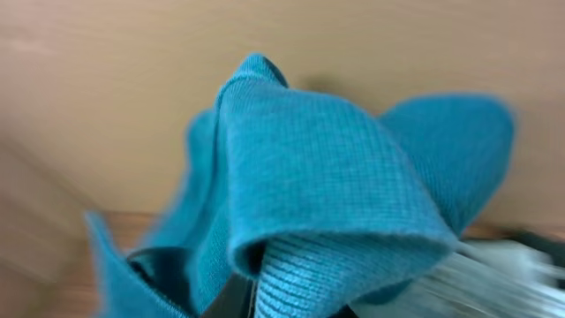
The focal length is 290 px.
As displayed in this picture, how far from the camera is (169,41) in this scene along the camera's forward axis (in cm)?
18.5

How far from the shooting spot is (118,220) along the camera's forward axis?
0.446 m

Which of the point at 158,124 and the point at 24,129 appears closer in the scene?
the point at 158,124

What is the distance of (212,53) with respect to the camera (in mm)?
184

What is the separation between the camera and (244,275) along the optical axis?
0.236 feet

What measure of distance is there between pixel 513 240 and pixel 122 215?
0.490 meters

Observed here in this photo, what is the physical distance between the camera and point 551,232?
239 millimetres

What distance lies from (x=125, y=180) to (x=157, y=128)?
13.7 cm

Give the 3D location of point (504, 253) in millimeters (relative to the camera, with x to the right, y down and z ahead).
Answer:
(170, 72, 217)

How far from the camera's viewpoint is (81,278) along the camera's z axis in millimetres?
388

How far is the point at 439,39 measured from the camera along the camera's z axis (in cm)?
14.4

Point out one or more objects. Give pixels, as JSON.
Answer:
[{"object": "blue knitted garment", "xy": [327, 194]}]

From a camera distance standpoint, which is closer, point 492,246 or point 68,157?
point 492,246

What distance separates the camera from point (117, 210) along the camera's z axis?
0.438m

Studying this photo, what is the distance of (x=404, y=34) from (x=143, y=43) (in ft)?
0.536

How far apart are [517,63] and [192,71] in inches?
7.54

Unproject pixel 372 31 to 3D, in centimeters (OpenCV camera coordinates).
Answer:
(4.7, -6.7, 14.9)

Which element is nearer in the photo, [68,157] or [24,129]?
[24,129]
